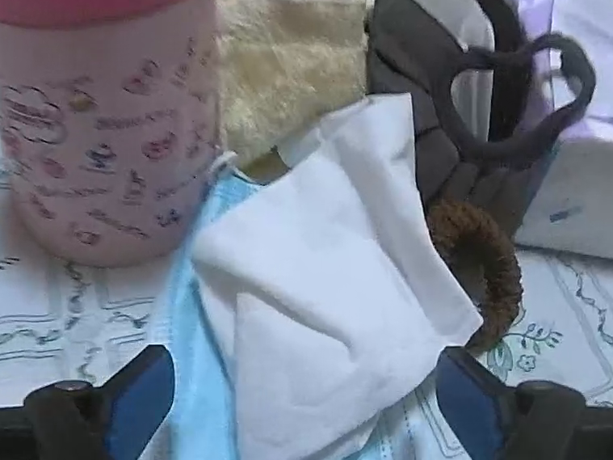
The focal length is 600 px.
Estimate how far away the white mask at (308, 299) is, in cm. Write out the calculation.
Physical span ≈ 7.8 cm
Endpoints: (212, 332), (439, 256)
Apparent span = √((439 - 212)² + (332 - 256)²) = 239 px
Distance from the camera = focal length × physical span / apparent span = 600 × 7.8 / 239 = 19.6 cm
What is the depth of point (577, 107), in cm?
21.1
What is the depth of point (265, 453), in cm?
16.6
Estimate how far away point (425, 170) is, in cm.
22.3
